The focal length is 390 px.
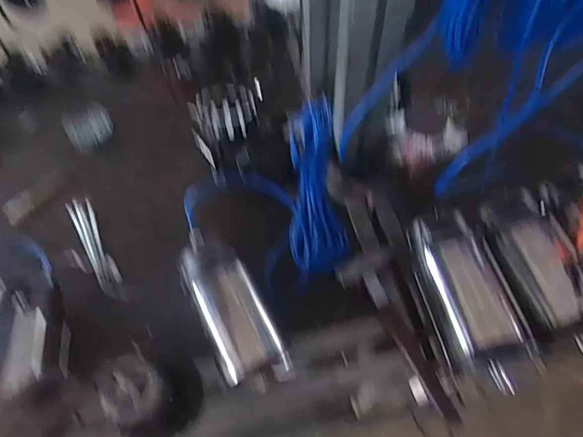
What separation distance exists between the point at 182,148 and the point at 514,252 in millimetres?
686

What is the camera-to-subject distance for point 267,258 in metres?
0.772

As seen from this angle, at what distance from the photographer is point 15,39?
73.1 cm

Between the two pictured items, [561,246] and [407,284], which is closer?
[561,246]

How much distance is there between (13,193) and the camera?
0.890 m

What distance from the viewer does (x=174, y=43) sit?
3.776ft

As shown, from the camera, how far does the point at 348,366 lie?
4.162 feet

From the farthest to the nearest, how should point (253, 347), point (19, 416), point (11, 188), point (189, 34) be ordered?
point (189, 34) > point (11, 188) > point (253, 347) > point (19, 416)

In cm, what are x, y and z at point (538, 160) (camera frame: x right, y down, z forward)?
(47.5, -11.1, 75.4)

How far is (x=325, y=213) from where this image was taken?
2.526 feet

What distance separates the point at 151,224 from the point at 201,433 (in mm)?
850

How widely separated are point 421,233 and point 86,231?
2.242 feet

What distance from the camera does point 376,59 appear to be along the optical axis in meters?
0.623

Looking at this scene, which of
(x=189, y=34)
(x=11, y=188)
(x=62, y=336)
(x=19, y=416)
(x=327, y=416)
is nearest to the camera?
(x=19, y=416)

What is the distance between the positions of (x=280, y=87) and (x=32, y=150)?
64.0cm

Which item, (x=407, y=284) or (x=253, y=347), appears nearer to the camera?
(x=253, y=347)

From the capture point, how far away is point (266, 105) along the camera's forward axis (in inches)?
40.86

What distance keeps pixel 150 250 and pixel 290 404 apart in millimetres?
801

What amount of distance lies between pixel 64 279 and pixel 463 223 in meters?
0.806

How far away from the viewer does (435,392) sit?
63.4 centimetres

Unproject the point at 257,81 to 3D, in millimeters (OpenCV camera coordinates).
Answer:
(-90, -362, 1036)

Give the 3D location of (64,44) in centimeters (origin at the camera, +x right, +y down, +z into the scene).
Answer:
(-64.8, -49.6, 111.7)

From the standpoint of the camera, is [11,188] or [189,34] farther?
[189,34]
